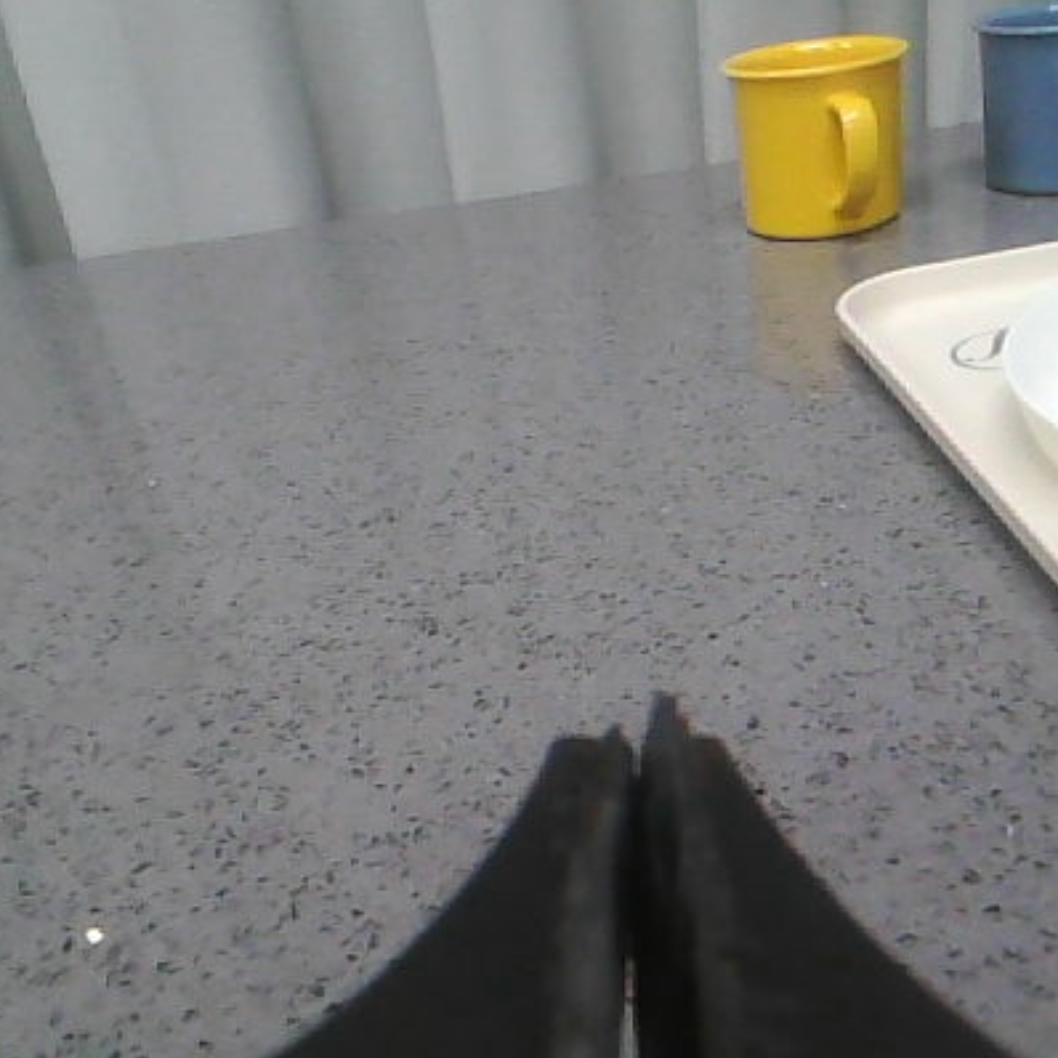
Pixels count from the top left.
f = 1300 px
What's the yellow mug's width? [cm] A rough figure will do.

7 cm

